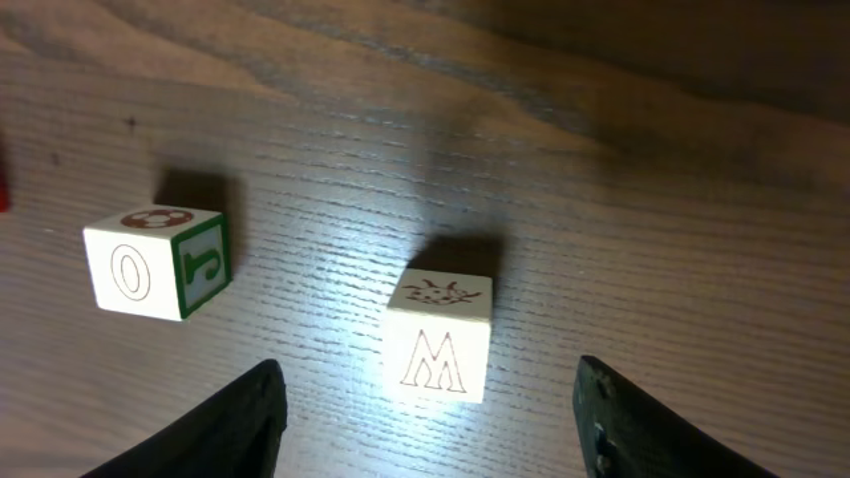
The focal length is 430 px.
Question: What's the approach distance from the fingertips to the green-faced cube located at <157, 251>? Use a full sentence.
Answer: Along the gripper's pointing direction, the green-faced cube located at <157, 251> lies ahead of the fingertips by 0.044 meters.

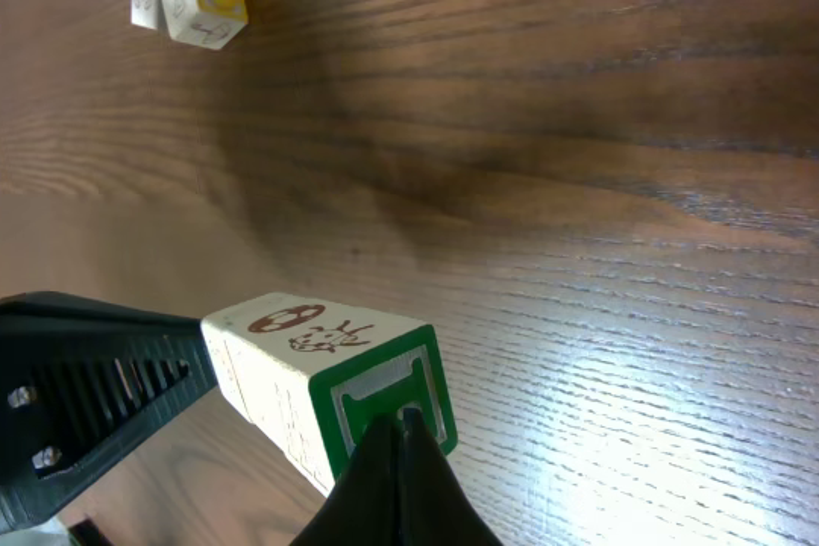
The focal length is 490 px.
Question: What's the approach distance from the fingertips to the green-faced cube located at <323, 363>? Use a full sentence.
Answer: Along the gripper's pointing direction, the green-faced cube located at <323, 363> lies ahead of the fingertips by 0.011 meters.

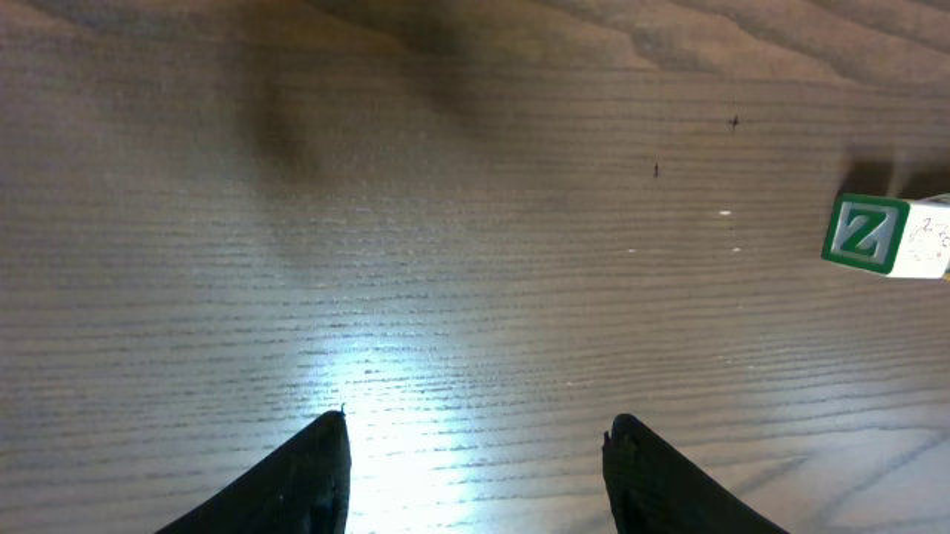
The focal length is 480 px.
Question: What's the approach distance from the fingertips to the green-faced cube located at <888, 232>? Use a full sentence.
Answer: Along the gripper's pointing direction, the green-faced cube located at <888, 232> lies ahead of the fingertips by 0.106 meters.

